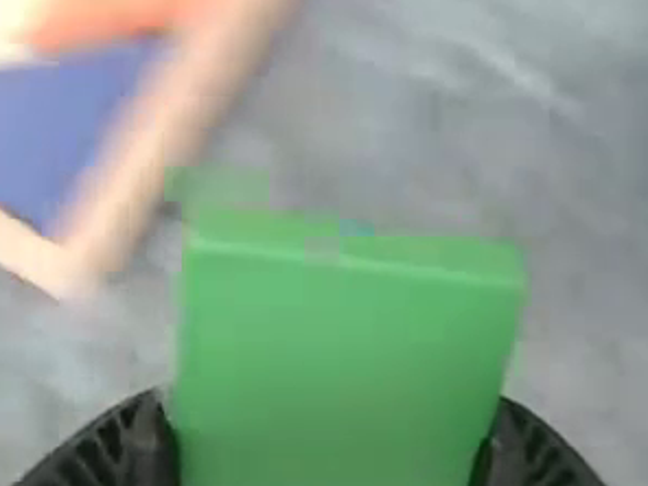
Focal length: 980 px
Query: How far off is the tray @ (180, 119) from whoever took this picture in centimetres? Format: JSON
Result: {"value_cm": 19.5}
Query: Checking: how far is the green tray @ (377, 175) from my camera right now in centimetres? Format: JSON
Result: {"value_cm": null}
